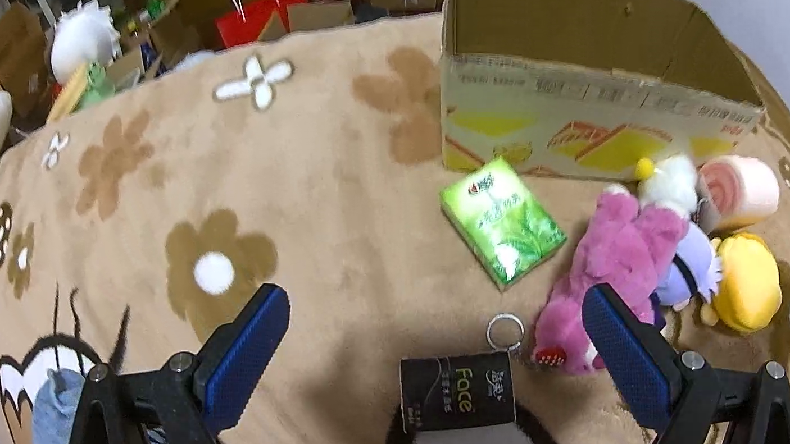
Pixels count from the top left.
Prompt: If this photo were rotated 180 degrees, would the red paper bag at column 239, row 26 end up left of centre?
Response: no

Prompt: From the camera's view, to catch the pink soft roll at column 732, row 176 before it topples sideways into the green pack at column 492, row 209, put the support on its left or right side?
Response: left

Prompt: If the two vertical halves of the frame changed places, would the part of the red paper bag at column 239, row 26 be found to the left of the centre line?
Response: no

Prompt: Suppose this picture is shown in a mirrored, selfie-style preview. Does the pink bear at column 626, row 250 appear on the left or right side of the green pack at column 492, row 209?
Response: left

